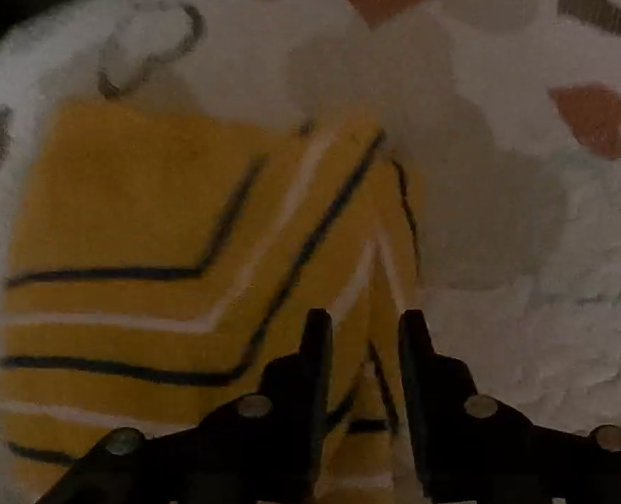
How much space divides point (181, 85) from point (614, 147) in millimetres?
303

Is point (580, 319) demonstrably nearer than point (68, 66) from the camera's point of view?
Yes

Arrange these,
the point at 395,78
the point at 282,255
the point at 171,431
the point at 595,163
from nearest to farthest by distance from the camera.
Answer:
the point at 171,431
the point at 282,255
the point at 595,163
the point at 395,78

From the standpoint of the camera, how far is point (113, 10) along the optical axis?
37.3cm

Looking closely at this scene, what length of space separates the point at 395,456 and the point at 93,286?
0.523 feet

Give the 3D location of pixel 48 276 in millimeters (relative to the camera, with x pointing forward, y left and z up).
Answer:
(192, 133, -16)

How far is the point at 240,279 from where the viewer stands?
0.575 feet

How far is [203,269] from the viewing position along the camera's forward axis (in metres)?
0.180

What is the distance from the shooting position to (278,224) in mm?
186

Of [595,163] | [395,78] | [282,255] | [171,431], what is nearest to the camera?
[171,431]

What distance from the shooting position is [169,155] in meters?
0.221

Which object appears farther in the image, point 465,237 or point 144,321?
point 465,237

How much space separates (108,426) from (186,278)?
0.073m

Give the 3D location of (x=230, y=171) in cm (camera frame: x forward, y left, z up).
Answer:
(20.7, 3.9, 3.8)

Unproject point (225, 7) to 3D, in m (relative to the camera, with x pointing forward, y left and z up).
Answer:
(0.324, 0.077, 0.204)

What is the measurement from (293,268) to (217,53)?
0.213 meters

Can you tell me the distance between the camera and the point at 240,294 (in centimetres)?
17.3

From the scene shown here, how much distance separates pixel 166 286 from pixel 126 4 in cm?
35.2

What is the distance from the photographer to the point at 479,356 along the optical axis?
0.653ft

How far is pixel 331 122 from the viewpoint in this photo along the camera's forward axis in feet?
0.851

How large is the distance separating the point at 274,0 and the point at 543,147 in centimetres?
23.9

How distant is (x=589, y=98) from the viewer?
22.8cm

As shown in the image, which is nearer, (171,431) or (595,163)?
(171,431)
